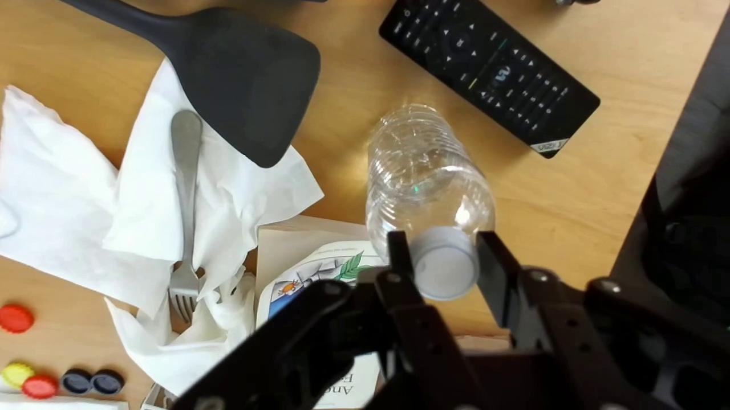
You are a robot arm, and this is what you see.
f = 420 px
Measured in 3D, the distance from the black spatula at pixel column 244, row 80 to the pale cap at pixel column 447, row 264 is 208mm.
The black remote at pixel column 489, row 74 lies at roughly 291mm from the camera.
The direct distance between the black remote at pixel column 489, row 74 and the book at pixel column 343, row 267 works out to 188mm.
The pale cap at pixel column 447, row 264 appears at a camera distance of 158mm.
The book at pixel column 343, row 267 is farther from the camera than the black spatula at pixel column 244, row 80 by 62mm.
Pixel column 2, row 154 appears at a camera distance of 345mm.
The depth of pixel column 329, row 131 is 337mm.
